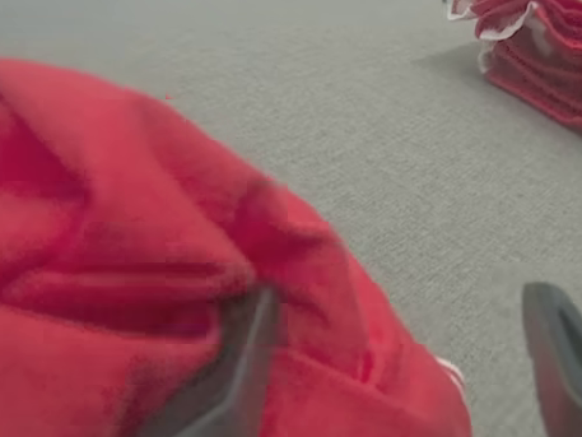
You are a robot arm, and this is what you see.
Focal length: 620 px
- distance from camera to the surface at (539,79): 0.346 m
- viewer distance to the surface at (446,186): 0.265 m
- the surface at (194,421) compared to the surface at (510,85), nearer: The surface at (194,421)
- the surface at (237,63) vs the surface at (41,126) farther: The surface at (237,63)
- camera depth of the surface at (199,71): 0.316 m
